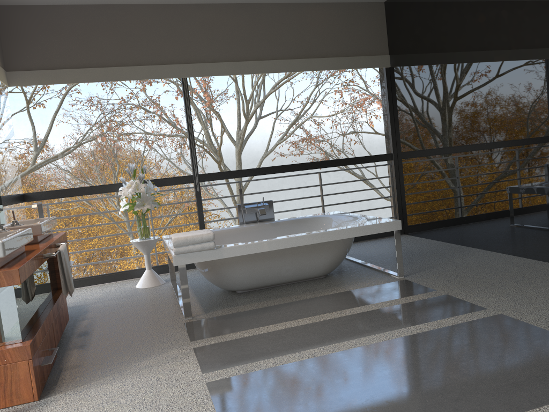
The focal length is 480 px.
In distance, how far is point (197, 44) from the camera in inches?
213

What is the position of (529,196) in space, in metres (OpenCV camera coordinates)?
(2.27, -0.04, 4.22)

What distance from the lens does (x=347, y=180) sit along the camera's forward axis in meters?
7.89

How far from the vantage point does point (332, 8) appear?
5.85 m

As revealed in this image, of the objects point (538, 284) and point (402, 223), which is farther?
point (402, 223)

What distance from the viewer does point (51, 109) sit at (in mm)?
7002

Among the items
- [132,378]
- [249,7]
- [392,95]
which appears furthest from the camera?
[392,95]

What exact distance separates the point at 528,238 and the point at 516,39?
1.76 meters

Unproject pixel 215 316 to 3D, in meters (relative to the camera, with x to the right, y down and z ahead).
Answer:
(-0.45, 0.88, 3.61)

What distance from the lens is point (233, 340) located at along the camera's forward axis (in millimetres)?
3068

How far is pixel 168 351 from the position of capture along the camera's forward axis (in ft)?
9.83

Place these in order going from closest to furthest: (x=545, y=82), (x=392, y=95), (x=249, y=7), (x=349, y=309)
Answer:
(x=349, y=309), (x=545, y=82), (x=249, y=7), (x=392, y=95)

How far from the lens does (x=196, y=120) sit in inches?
286

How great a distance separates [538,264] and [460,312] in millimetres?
1449

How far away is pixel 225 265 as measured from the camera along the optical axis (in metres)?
3.96

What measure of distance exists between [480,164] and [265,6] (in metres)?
3.03

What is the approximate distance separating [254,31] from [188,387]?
14.1 feet

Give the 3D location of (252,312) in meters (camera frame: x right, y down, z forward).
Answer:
(-0.17, 0.85, 3.62)

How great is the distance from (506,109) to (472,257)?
142 cm

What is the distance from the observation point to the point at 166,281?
502 cm

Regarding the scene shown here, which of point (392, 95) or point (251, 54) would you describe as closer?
point (251, 54)

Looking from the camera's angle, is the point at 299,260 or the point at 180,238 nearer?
the point at 180,238

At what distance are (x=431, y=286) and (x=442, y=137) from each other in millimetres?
2139
